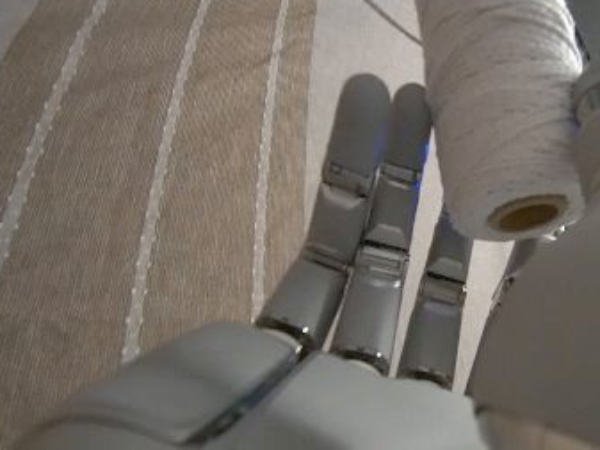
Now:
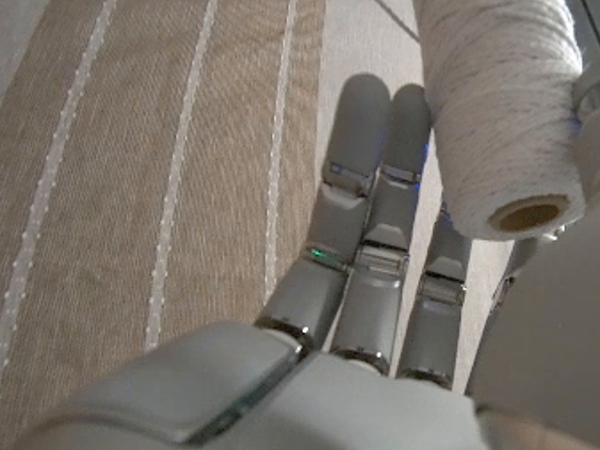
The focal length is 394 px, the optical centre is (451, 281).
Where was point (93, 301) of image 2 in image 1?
[57, 356]
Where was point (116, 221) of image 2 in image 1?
[86, 264]
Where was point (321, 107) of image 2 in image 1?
[310, 134]
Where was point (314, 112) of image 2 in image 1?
[303, 139]
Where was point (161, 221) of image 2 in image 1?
[136, 262]
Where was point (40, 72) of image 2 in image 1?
[4, 106]
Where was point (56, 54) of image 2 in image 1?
[23, 86]
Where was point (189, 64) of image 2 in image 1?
[169, 94]
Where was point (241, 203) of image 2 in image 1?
[225, 239]
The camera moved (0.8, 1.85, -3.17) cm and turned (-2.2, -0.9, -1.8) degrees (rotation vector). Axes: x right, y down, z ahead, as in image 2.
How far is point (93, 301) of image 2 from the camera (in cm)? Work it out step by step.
Match in image 1: (57, 356)
Lens distortion: small, but non-square pixels can throw off triangulation
Depth by eye: about 38.2 cm
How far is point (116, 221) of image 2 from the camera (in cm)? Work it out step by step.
Match in image 1: (86, 264)
Lens distortion: small
With the camera's turn undone = (86, 264) rotated by (2.2, 0.9, 1.8) degrees = (97, 238)
Shift in x = 97 - 116 = -19 px
Pixels from centre = 97 - 451 = -354 px
Depth = (focal length * move right - pixels from centre * move ahead) / shift = (394 * 0.8 - (-354) * (-3.17)) / (-19) = (315.2 - 1122.18) / (-19) = -806.98 / (-19) = 42.5 cm
